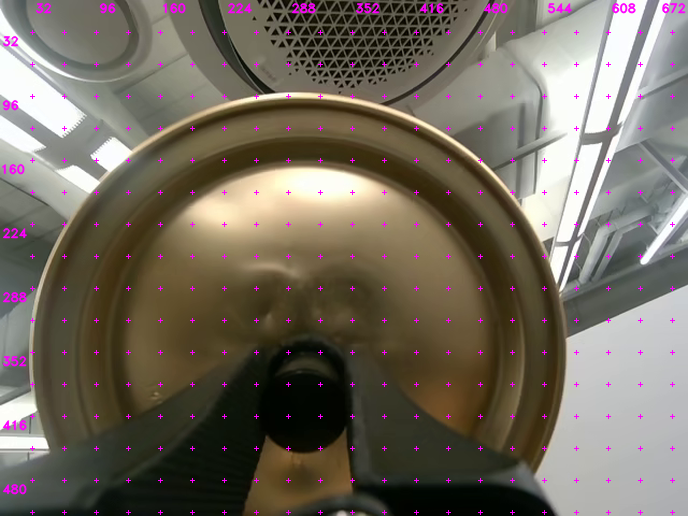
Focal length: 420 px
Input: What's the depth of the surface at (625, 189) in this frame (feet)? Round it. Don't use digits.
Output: Fifteen feet
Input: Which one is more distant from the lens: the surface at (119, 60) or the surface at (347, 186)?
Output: The surface at (119, 60)
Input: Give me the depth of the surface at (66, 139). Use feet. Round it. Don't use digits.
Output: Four feet
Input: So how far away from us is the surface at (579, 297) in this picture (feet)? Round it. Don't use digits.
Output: Nineteen feet
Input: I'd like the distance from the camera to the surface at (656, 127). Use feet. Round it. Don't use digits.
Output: Nine feet
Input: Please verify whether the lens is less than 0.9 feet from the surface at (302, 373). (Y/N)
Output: Y
